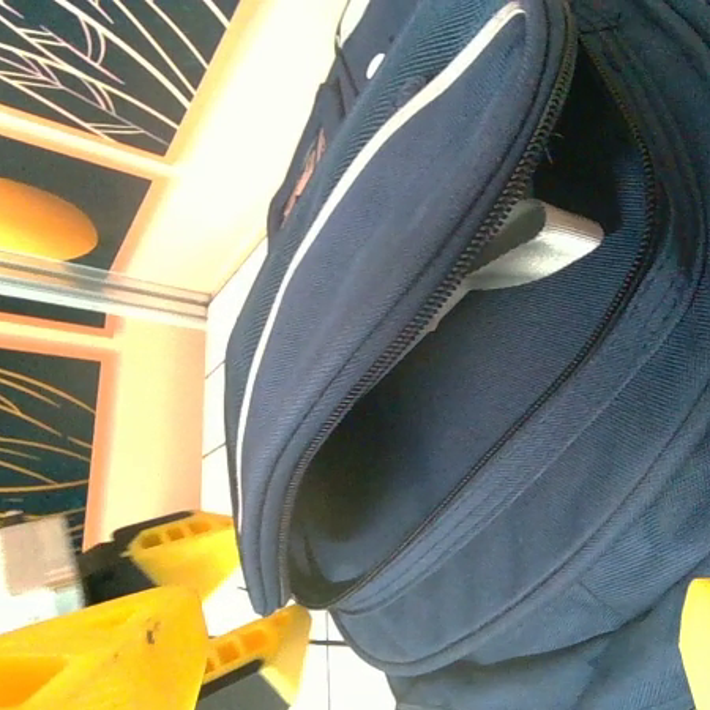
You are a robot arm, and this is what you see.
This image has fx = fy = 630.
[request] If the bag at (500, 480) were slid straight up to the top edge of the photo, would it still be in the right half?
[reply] yes
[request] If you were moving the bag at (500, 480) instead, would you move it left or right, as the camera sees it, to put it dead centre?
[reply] left
